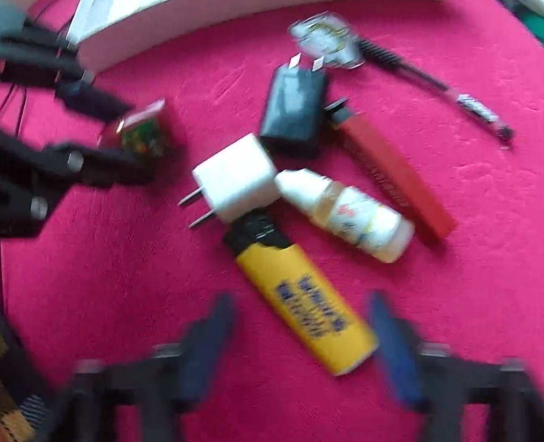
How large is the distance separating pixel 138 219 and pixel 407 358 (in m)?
0.134

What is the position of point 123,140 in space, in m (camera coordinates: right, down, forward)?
(-0.069, -0.036, 0.113)

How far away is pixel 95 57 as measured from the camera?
0.493 ft

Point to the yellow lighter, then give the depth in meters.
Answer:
[303, 305], 0.105 meters

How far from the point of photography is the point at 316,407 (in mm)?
105

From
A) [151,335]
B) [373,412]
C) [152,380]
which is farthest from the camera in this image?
[151,335]

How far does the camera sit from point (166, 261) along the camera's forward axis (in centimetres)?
12.8

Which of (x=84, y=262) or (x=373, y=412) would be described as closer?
(x=373, y=412)

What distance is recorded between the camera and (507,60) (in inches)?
5.24

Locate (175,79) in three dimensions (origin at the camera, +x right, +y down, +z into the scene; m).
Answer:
(-0.061, -0.086, 0.152)

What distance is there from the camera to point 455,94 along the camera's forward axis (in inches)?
5.02

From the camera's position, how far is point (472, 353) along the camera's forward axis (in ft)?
0.328

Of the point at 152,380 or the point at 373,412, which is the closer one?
the point at 152,380

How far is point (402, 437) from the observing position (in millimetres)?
95

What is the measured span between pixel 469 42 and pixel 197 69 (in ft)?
0.639

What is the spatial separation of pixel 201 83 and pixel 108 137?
0.066m

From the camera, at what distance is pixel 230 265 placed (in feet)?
0.406

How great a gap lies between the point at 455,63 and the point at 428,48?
0.067 ft
